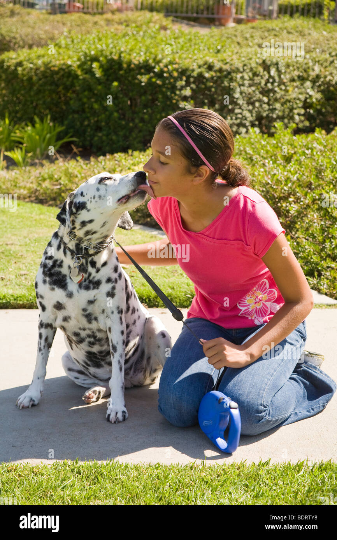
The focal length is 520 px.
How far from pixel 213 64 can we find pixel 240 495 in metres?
8.29

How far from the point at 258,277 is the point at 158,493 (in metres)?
1.46

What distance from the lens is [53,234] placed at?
3.30 m

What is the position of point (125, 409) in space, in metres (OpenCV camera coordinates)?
(-0.26, 0.86, 3.22)

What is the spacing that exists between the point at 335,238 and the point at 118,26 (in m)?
11.3

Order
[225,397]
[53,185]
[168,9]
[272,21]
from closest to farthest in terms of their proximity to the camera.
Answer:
[225,397] → [53,185] → [272,21] → [168,9]

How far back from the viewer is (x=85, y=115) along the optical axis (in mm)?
10398

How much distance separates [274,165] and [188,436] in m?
4.50

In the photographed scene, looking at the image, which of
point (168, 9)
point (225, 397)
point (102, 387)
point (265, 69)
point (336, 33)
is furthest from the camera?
point (168, 9)

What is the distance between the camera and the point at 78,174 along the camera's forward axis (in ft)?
26.9

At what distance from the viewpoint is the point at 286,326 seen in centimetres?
296

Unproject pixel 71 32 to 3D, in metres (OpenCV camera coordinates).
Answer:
(-2.40, -5.87, 12.95)

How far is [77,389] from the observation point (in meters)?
3.64

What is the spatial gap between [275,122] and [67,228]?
25.9ft

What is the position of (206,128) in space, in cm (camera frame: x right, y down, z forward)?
(22, -80, 296)

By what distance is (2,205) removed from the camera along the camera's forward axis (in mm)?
8031

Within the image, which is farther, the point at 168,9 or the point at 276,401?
the point at 168,9

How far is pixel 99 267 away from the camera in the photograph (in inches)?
126

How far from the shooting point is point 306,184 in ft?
21.2

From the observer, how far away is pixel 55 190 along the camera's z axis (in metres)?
8.17

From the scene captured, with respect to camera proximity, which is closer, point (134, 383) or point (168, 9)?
point (134, 383)

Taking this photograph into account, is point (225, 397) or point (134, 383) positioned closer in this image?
point (225, 397)
